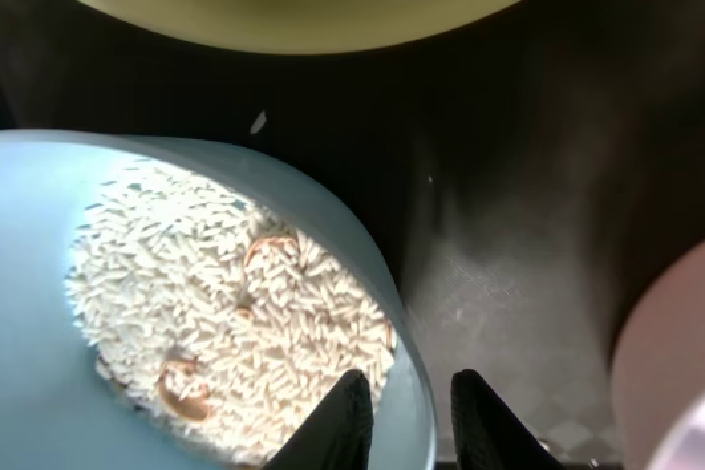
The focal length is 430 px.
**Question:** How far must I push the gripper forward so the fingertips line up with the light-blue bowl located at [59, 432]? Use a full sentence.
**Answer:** In the gripper's forward direction, the gap from the tips to the light-blue bowl located at [59, 432] measures 1.2 centimeters.

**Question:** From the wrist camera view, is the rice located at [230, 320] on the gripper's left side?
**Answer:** yes

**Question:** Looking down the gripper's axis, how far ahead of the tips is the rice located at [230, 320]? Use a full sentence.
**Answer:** The rice located at [230, 320] lies ahead of the gripper tips, along the gripper axis, by 2.9 centimeters.

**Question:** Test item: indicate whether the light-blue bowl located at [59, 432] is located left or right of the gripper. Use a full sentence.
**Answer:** The light-blue bowl located at [59, 432] is positioned to the gripper's left.

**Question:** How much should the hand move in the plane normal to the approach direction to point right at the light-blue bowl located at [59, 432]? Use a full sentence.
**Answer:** The in-plane displacement from the gripper axis to the light-blue bowl located at [59, 432] amounts to 9.6 centimeters to the left and 2.8 centimeters down.

